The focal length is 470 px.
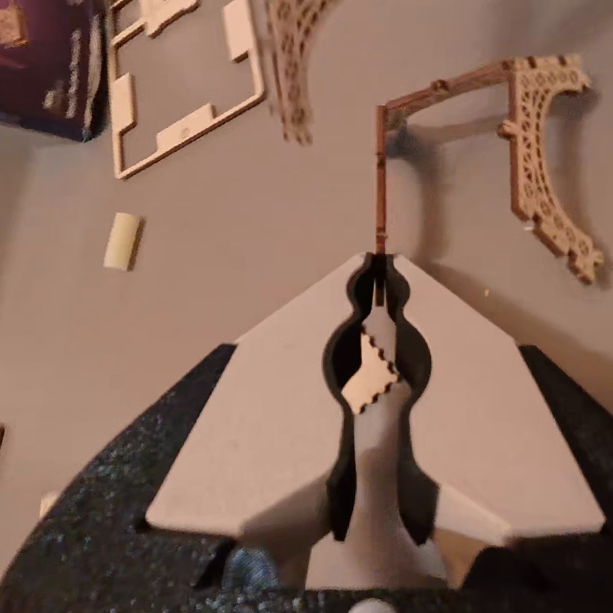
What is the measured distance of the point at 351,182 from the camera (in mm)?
176

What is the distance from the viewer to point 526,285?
0.439ft

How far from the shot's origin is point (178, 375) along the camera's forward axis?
20.2 centimetres

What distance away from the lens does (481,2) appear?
0.162 metres

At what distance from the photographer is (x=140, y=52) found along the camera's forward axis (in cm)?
26.6

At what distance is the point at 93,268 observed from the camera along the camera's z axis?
0.247 m

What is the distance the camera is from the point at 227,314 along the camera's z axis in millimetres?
195

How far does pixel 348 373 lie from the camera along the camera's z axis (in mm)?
107

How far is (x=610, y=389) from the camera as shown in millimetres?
116
